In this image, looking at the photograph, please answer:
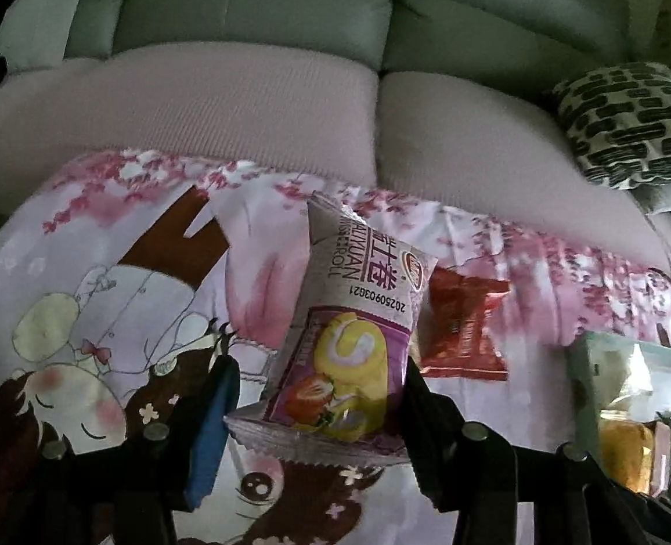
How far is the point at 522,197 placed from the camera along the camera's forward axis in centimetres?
43.4

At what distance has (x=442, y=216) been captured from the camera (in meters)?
0.372

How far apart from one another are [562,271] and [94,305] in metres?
0.456

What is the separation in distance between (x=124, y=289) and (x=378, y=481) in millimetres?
230

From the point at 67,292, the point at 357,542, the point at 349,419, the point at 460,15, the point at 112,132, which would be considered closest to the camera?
the point at 349,419

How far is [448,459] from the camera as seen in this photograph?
0.240 feet

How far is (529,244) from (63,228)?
1.616 ft

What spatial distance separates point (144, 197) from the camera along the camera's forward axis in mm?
315

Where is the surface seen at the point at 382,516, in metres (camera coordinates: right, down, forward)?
(0.032, 0.150, 0.181)

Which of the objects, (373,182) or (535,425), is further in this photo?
(373,182)

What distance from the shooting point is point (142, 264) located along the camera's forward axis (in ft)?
0.856

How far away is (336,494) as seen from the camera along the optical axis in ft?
0.614

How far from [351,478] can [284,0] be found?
957 millimetres

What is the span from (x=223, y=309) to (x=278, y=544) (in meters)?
0.168

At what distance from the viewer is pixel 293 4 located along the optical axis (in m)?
0.699

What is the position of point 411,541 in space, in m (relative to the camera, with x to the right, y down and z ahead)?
(0.050, 0.165, 0.171)

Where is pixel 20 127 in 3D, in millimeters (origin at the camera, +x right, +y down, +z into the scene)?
(-594, -282, 436)

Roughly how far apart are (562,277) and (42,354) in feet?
1.616

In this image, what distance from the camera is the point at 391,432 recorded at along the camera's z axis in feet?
0.324

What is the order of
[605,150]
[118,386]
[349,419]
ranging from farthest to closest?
[605,150] > [118,386] > [349,419]

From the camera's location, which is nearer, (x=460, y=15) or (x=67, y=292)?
(x=67, y=292)

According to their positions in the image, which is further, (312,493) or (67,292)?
(67,292)

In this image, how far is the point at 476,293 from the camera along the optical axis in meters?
0.245
